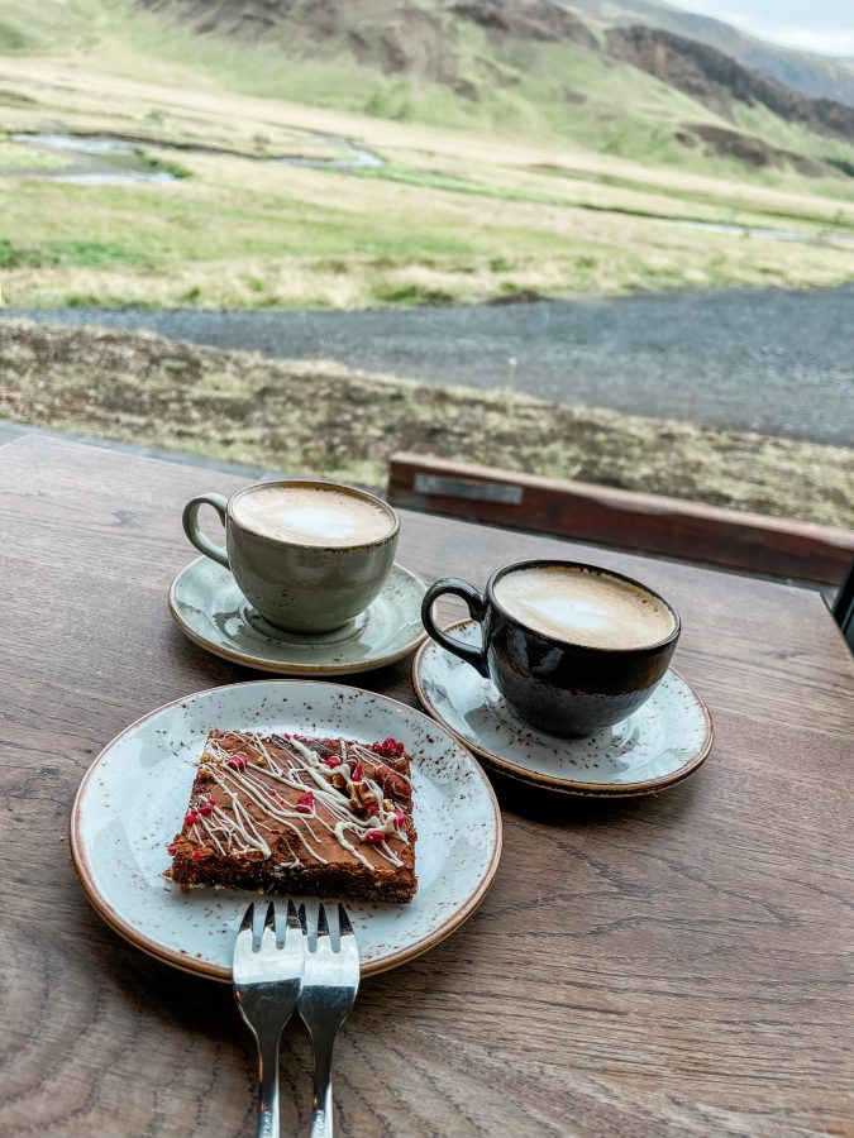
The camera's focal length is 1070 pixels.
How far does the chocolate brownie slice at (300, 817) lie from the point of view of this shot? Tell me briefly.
From the viewpoint of this photo, the chocolate brownie slice at (300, 817) is 19.6 in away.
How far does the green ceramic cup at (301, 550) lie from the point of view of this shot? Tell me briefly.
From the viewpoint of this photo, the green ceramic cup at (301, 550) is 24.3 in away.
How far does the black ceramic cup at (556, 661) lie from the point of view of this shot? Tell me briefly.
From the viewpoint of this photo, the black ceramic cup at (556, 661) is 21.7 in away.
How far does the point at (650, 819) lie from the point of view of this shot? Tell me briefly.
From the viewpoint of this photo, the point at (650, 819) is 22.3 in away.
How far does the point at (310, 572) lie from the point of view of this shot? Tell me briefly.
From the viewpoint of this photo, the point at (310, 572) is 24.7 in away.
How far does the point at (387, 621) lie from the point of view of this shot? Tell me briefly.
From the viewpoint of this photo, the point at (387, 621) is 27.4 in away.
